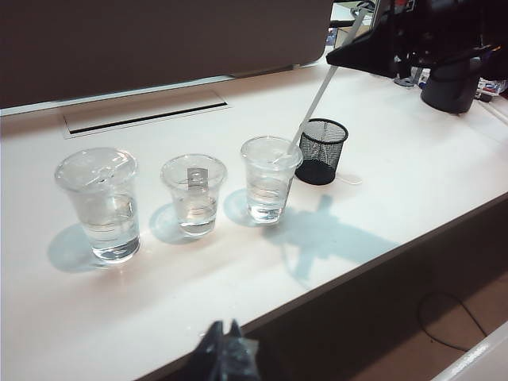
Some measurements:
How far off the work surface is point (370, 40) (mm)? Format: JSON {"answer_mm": 314}
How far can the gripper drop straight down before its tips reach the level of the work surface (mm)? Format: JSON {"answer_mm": 338}
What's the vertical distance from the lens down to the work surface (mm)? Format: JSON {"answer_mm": 428}
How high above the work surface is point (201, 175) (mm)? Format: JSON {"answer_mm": 106}
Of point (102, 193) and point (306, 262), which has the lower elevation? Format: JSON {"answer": "point (306, 262)"}
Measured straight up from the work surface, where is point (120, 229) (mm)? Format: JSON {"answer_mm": 65}
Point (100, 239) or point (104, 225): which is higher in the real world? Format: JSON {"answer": "point (104, 225)"}
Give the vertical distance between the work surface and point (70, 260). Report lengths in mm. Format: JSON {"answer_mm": 0}
